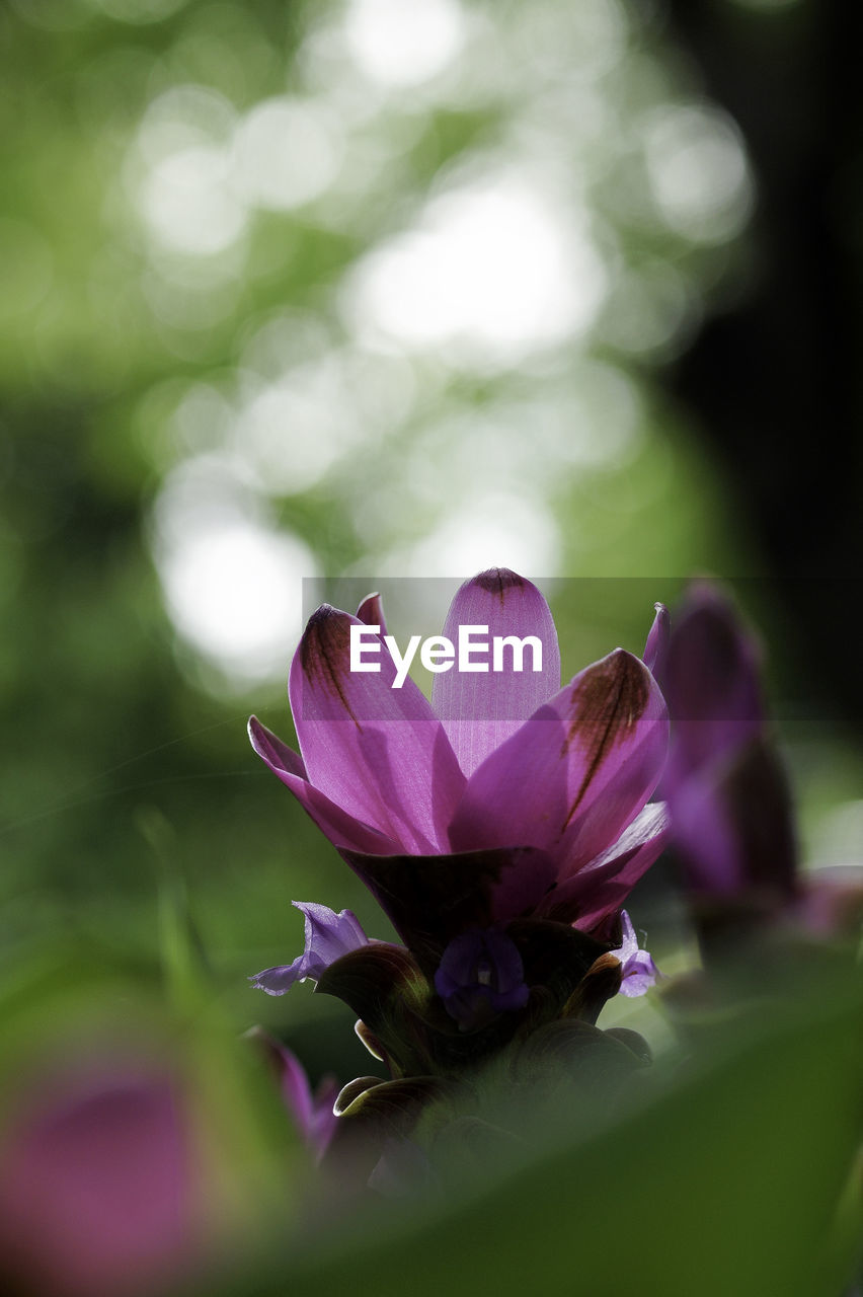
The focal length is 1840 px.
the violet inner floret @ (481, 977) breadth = 14 millimetres
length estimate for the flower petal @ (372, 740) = 37 millimetres
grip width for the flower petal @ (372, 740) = 20 millimetres
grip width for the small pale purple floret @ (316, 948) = 11 millimetres
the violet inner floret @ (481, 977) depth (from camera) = 252 millimetres
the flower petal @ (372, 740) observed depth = 269 millimetres
